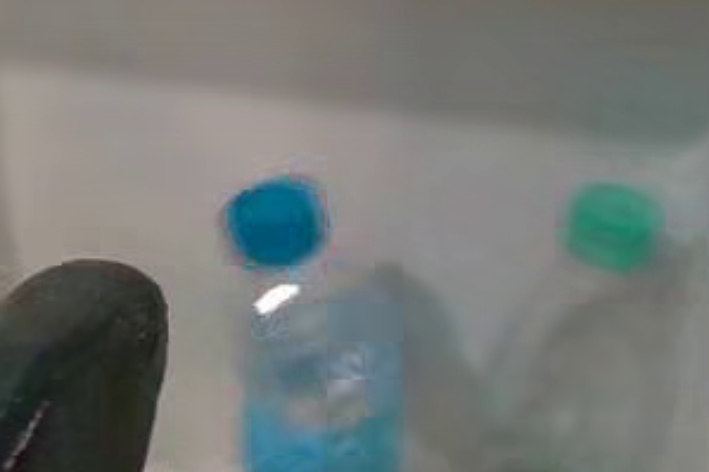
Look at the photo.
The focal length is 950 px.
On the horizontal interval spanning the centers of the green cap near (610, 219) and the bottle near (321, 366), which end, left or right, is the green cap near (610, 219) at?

right

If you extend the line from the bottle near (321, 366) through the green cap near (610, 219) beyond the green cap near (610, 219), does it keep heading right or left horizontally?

right

